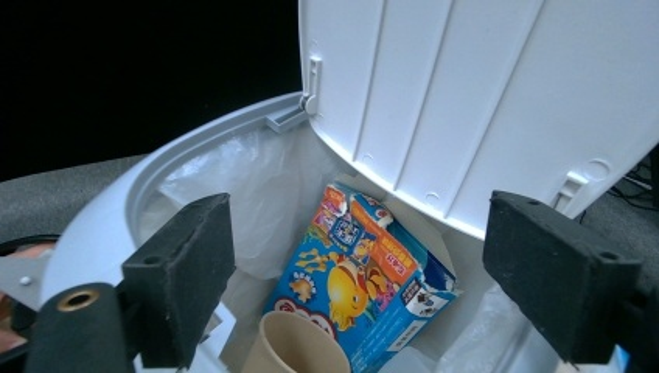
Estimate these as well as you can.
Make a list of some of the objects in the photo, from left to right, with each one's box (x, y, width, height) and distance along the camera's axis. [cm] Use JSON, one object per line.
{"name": "white trash can", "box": [40, 0, 619, 365], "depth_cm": 15.7}
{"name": "clear plastic bag", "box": [160, 126, 194, 154], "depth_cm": 23.1}
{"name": "blue snack box", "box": [264, 182, 193, 191], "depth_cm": 25.2}

